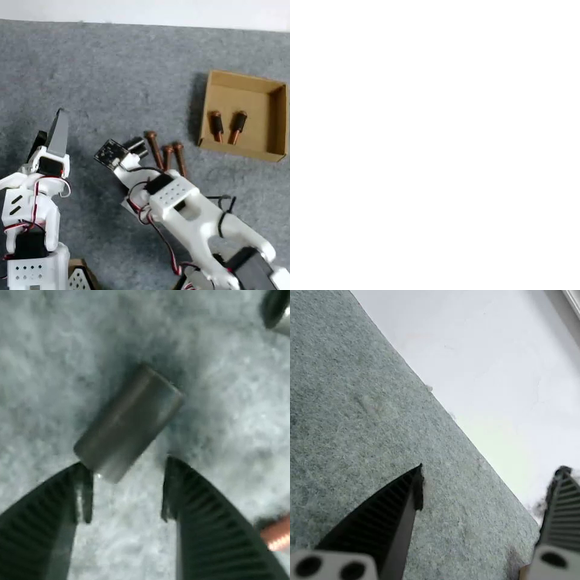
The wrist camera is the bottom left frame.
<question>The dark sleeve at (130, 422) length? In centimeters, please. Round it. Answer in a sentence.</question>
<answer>Measured end to end, the dark sleeve at (130, 422) is approximately 3 centimeters.</answer>
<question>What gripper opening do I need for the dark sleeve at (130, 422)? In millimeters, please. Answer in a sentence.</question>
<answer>To grasp the dark sleeve at (130, 422), the gripper must open about 17 millimeters.</answer>
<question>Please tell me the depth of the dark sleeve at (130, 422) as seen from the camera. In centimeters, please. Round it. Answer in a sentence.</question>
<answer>Seen from the camera, the dark sleeve at (130, 422) lies at a depth of 11 centimeters.</answer>
